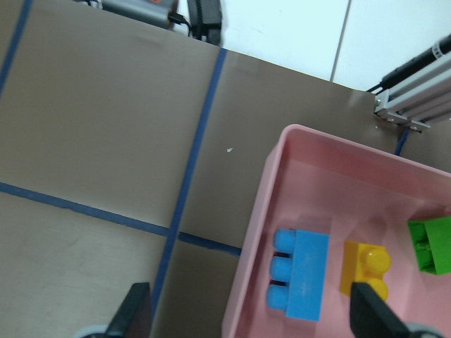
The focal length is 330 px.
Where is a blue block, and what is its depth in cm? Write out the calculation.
Pixel: (303, 270)
Edge pixels: (292, 317), (302, 230)
Span in pixels = √((302 − 292)² + (317 − 230)²) = 88 px
True span ≈ 9.4 cm
Depth = focal length × true span ÷ span in pixels = 330 × 9.4 ÷ 88 = 35.2 cm
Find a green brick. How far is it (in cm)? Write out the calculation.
Pixel: (431, 234)
Edge pixels: (429, 220), (436, 274)
Span in pixels = √((436 − 429)² + (274 − 220)²) = 54 px
True span ≈ 6.2 cm
Depth = focal length × true span ÷ span in pixels = 330 × 6.2 ÷ 54 = 37.9 cm
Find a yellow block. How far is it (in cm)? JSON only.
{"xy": [367, 262], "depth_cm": 34.8}
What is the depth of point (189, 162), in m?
0.396
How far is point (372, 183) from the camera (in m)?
0.408
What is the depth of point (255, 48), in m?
0.498
